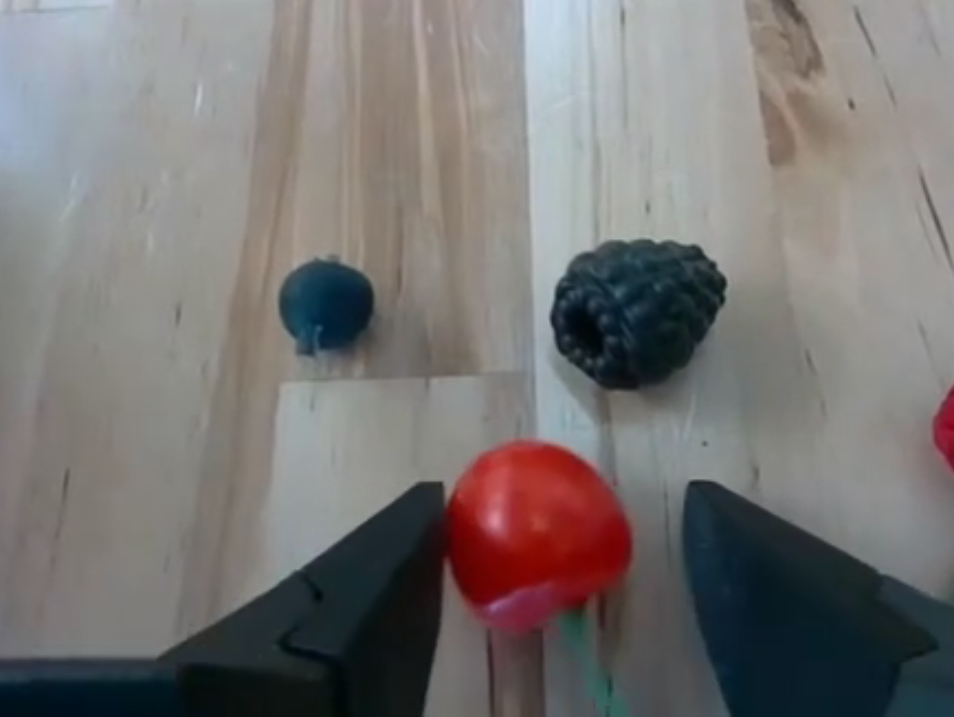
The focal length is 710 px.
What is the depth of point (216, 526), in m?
0.116
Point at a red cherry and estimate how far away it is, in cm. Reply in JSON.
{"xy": [535, 533], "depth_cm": 9.5}
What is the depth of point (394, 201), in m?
0.133
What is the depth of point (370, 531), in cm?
8.6
